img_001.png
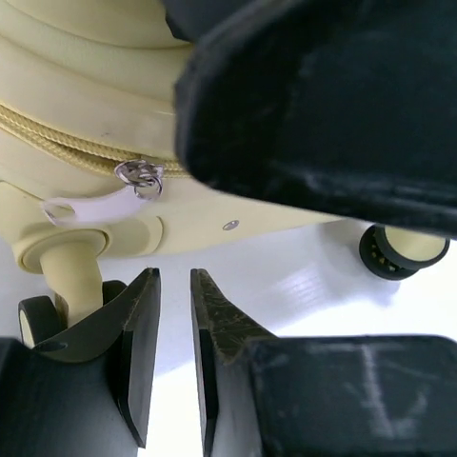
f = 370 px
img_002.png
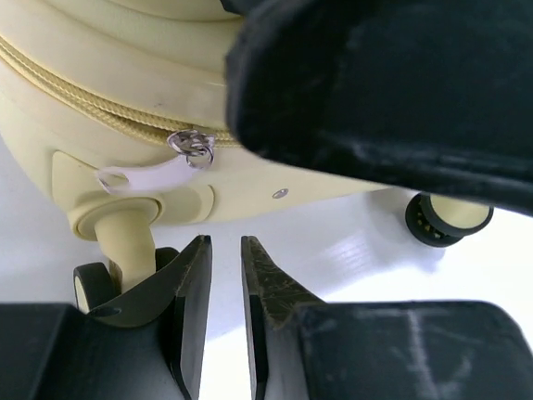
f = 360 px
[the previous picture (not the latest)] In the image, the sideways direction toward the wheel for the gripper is right.
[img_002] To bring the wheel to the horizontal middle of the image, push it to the left.
